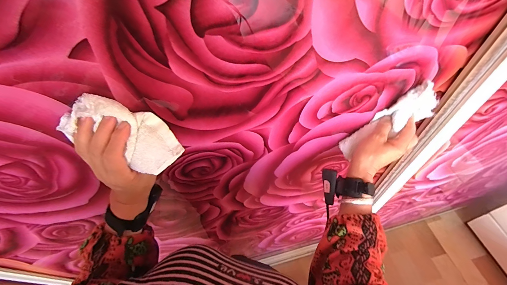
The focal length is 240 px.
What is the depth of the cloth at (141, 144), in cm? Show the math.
Edge pixels: (71, 107), (179, 156)
Actual size ≈ 15.4 cm
Size in the image = √((179 − 71)² + (156 − 107)²) = 119 px
Depth = focal length × actual size / size in the image = 240 × 15.4 / 119 = 31.1 cm
